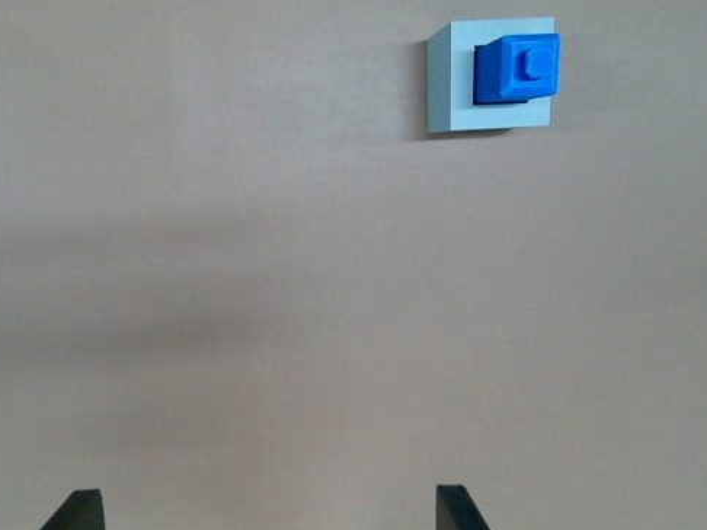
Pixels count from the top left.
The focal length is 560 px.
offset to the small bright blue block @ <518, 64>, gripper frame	17.1 cm to the right / 19.3 cm up / 31.1 cm forward.
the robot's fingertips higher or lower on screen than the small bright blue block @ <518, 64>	Lower.
